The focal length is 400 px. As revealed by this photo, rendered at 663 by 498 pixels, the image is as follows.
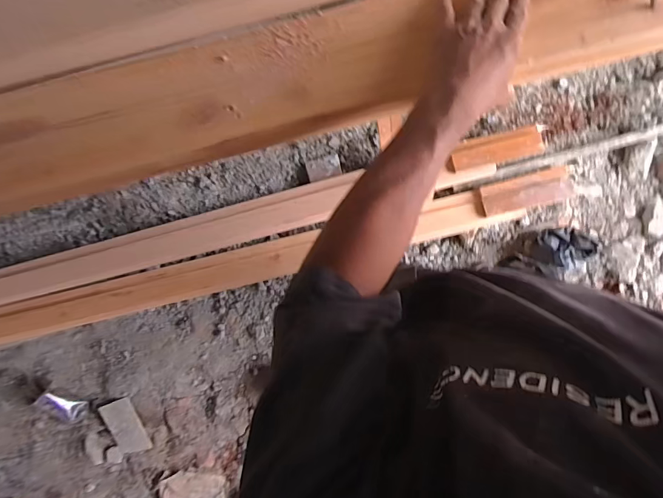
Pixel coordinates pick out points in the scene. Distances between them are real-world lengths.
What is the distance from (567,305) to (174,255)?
4.042ft

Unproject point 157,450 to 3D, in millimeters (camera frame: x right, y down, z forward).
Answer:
(-591, 695, 1429)

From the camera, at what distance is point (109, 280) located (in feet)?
4.468

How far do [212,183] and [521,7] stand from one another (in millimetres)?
1074

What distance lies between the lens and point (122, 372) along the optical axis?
56.47 inches

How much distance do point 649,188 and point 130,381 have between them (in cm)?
182.7

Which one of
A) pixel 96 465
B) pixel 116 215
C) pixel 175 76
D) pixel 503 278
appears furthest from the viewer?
pixel 96 465

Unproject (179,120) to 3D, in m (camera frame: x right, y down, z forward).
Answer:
(-0.148, -0.126, 0.407)

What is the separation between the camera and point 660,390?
189 mm

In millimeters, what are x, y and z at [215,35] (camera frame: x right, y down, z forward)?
(-116, -216, 414)

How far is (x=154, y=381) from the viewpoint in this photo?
4.749ft

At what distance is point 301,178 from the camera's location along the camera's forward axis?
4.173 feet

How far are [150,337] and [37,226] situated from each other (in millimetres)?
509

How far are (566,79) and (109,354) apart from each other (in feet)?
5.729

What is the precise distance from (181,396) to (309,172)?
2.894 ft

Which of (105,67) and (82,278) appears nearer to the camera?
(105,67)

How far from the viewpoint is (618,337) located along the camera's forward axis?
0.250 m

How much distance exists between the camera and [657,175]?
1.147 meters

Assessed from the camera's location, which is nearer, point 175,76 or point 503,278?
point 503,278

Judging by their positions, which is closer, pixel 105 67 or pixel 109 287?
pixel 105 67

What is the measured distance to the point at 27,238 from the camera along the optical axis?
1419 mm

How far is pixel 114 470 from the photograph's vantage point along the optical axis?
1.480 meters

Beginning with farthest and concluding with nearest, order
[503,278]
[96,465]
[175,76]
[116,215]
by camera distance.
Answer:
[96,465] > [116,215] > [175,76] > [503,278]
